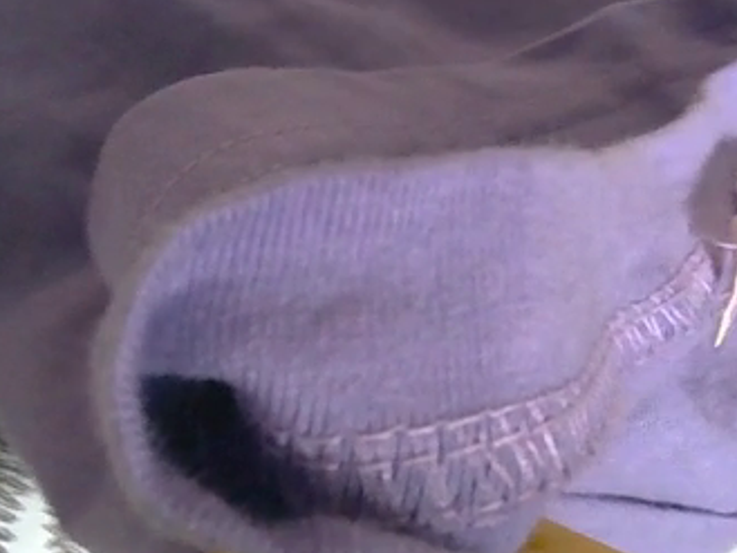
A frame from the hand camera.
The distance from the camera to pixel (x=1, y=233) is 17.6 centimetres.
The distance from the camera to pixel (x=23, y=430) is 16.9 centimetres.
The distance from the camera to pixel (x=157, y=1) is 19.7 centimetres.
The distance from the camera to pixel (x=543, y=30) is 25.4 centimetres.
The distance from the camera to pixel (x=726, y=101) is 13.9 centimetres.
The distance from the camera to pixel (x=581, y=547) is 7.9 centimetres.
